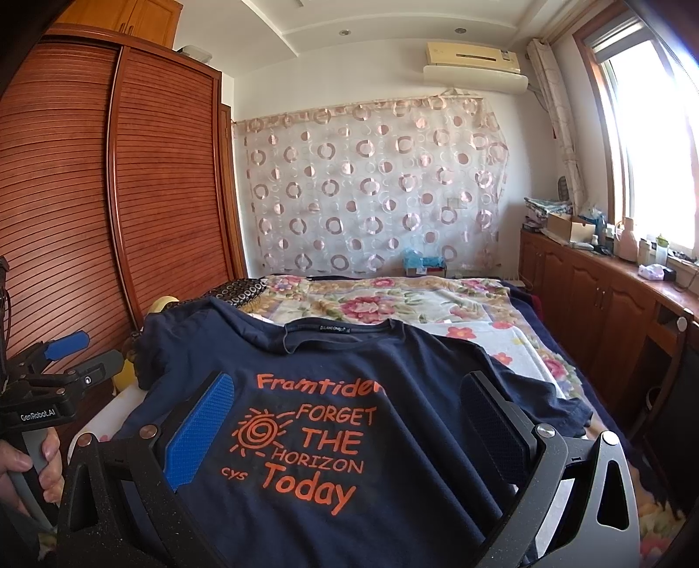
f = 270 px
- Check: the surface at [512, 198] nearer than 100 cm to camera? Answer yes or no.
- No.
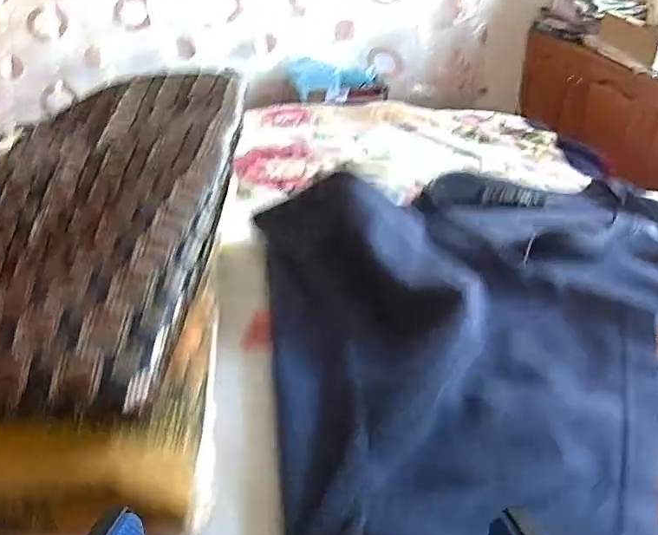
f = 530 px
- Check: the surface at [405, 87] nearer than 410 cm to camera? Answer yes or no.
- Yes.
